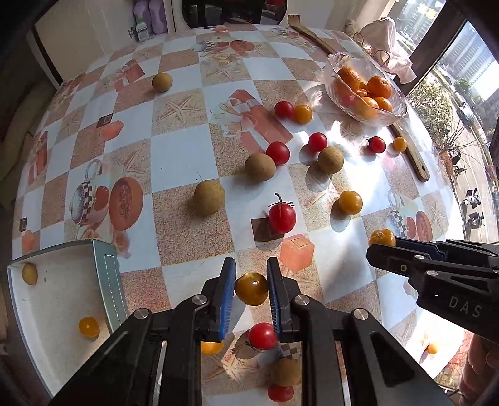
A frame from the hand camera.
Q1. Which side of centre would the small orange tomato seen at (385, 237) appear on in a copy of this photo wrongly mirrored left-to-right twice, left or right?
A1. right

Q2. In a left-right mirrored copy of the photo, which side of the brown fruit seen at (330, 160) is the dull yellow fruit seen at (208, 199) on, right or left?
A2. right

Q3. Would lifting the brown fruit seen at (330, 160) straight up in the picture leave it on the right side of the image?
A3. yes

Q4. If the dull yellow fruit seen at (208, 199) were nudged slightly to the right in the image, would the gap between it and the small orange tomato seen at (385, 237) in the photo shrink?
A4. yes

